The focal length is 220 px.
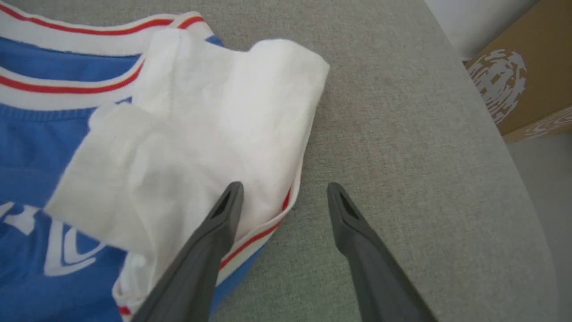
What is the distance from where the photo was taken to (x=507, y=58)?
0.52m

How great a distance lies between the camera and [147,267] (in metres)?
0.08

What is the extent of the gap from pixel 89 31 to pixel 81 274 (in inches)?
5.76

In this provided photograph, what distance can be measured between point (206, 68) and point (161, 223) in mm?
85

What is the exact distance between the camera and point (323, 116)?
0.487 ft

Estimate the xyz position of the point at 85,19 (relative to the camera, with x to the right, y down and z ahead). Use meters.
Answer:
(-0.135, -0.095, 0.142)

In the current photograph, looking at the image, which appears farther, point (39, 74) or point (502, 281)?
point (502, 281)

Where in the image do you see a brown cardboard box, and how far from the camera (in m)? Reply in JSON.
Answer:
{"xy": [527, 71], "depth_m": 0.479}

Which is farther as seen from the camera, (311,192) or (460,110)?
(460,110)

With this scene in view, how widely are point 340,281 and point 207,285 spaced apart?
7.7 centimetres

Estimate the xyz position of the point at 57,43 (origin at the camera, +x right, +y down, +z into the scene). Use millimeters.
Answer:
(-141, -72, 129)

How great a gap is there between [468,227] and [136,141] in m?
0.21

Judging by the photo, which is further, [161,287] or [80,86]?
[80,86]

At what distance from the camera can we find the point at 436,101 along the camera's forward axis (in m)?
0.18

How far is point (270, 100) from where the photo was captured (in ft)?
0.39

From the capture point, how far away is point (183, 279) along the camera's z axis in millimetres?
61

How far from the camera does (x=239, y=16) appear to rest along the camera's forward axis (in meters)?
0.17

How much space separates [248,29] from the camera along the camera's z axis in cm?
16.5
